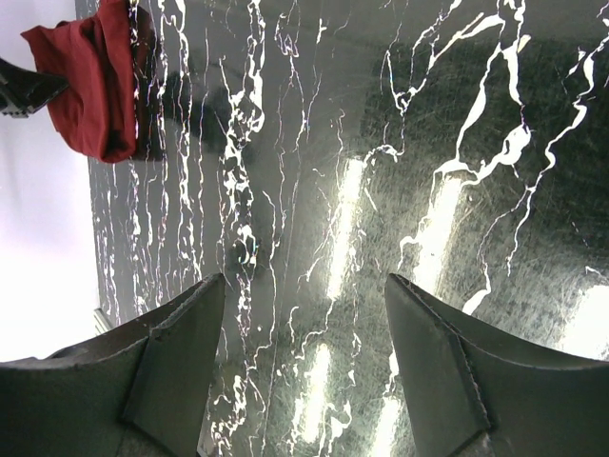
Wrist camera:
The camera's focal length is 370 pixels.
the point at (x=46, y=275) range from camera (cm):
78.8
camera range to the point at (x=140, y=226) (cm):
58.5
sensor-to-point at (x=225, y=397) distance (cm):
47.8
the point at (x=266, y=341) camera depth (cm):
38.7
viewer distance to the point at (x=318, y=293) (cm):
31.8
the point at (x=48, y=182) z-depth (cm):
72.5
